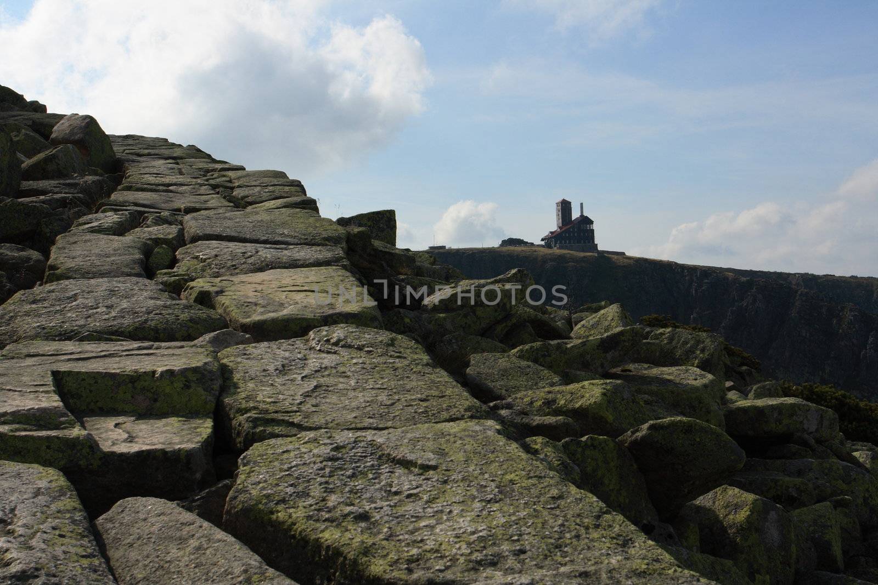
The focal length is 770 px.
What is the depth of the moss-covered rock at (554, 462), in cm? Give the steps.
Edge pixels: (523, 439), (581, 485)
True span ≈ 40.0 cm
Apparent span = √((581 - 523)² + (485 - 439)²) = 74 px
Depth = focal length × true span / apparent span = 770 × 40.0 / 74 = 416.2 cm
